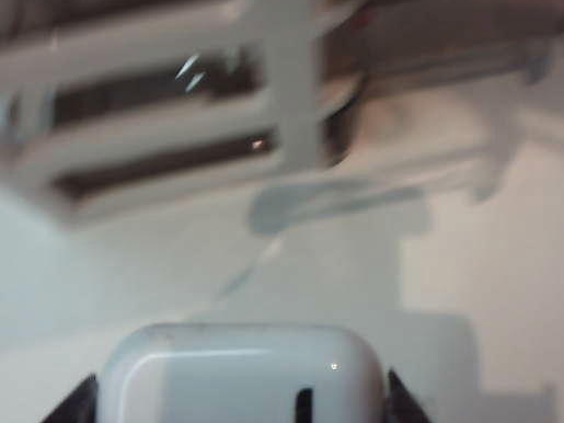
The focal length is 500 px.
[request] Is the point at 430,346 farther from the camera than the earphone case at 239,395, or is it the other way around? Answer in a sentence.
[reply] Between the point at 430,346 and the earphone case at 239,395, the more distant from the lens is the point at 430,346.
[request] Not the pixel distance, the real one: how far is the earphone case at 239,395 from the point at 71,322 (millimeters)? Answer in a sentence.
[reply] The earphone case at 239,395 and the point at 71,322 sit about 178 mm from each other.
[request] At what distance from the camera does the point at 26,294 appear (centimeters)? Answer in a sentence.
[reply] From the viewpoint of this photo, the point at 26,294 is 24.3 cm away.
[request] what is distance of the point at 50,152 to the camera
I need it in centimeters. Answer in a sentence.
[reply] The z-distance from the camera to the point at 50,152 is 19.5 cm.
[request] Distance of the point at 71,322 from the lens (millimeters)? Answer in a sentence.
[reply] The point at 71,322 appears at a camera distance of 236 mm.
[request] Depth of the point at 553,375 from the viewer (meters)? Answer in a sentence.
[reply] From the lens, the point at 553,375 is about 0.205 m away.
